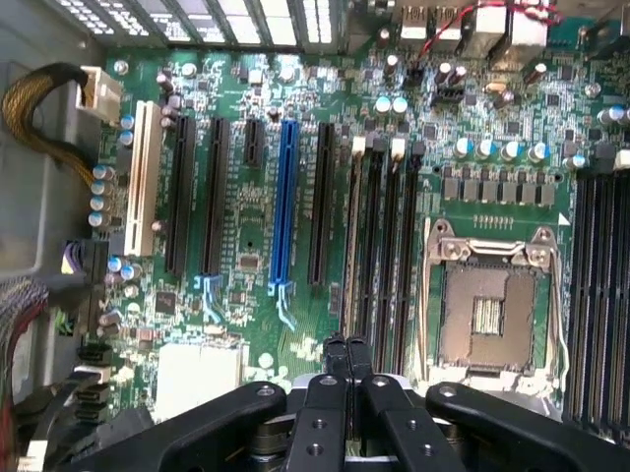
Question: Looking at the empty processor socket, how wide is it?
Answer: Probably around 5 cm.

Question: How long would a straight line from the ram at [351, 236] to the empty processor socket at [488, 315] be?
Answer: ~9 cm

